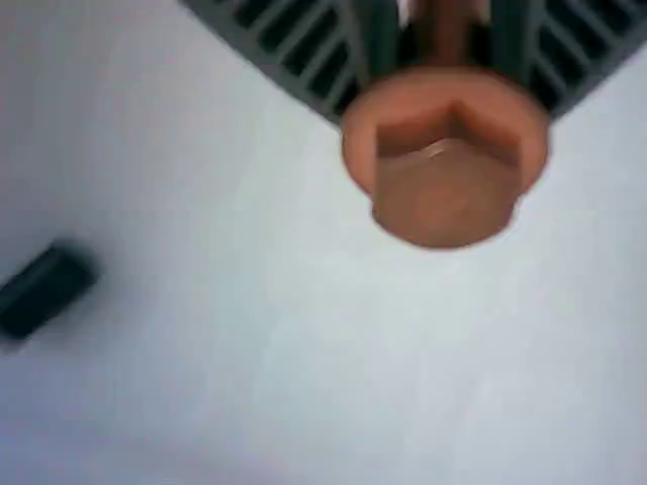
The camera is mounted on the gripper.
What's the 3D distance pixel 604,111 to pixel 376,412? 26.6 cm.
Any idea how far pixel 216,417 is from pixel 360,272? 13.1 cm.
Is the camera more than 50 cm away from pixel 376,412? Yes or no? No.
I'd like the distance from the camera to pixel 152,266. 30.0 cm.
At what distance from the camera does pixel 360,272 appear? 31.0 cm.
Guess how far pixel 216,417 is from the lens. 29.1 cm.
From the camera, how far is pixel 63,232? 29.6 cm.
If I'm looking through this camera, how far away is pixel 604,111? 32.8 cm.
